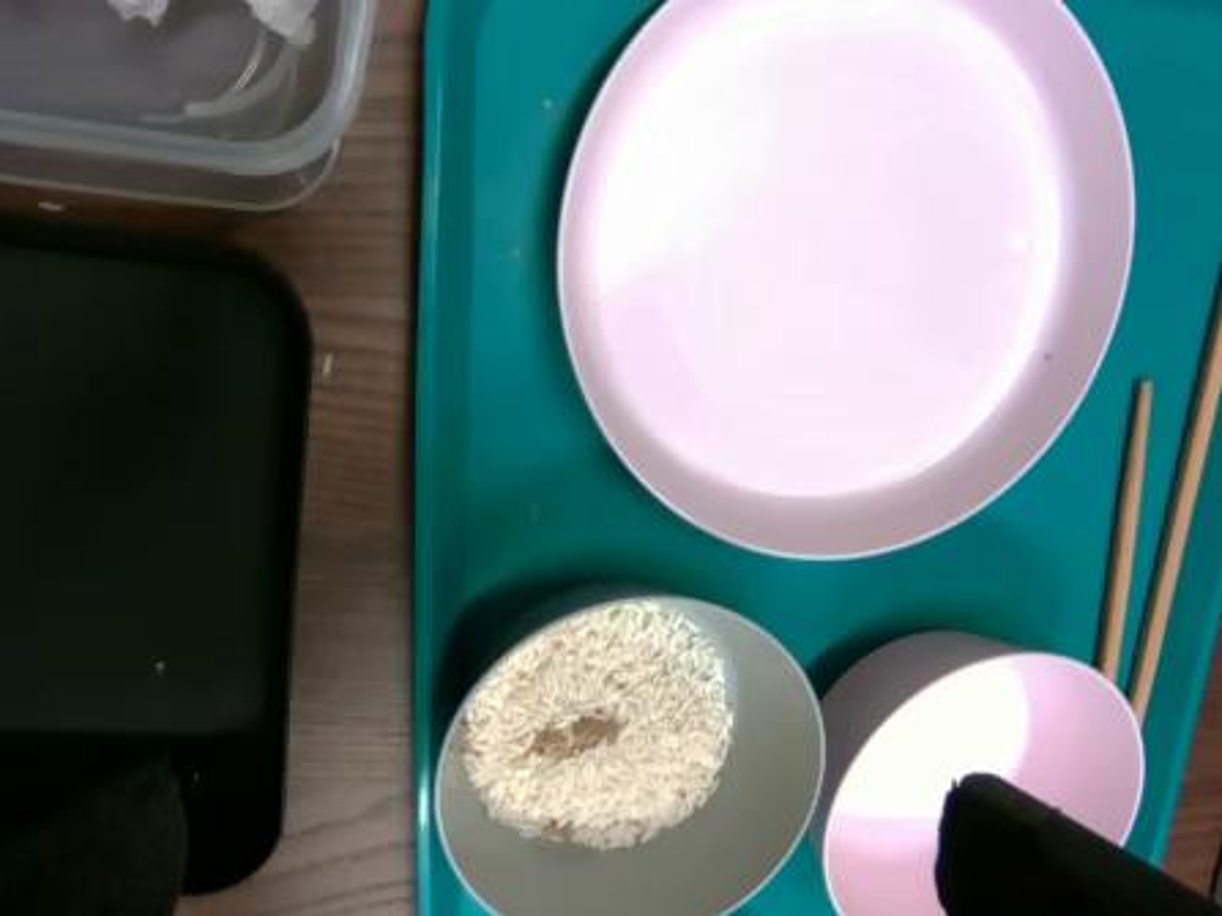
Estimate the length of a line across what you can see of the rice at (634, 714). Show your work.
Real size ~ 9.1 cm
Edges: (480, 792), (722, 671)
Size in the image = sqrt((722 - 480)**2 + (792 - 671)**2) = 271 px
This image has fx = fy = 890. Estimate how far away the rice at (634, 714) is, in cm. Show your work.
Depth = focal length * real size / size in the image = 890 * 9.1 / 271 = 29.9 cm
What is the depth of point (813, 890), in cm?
34.9
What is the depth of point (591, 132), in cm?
24.4
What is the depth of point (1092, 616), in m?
0.34
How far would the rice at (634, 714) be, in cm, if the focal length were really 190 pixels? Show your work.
Depth = focal length * real size / size in the image = 190 * 9.1 / 271 = 6.4 cm
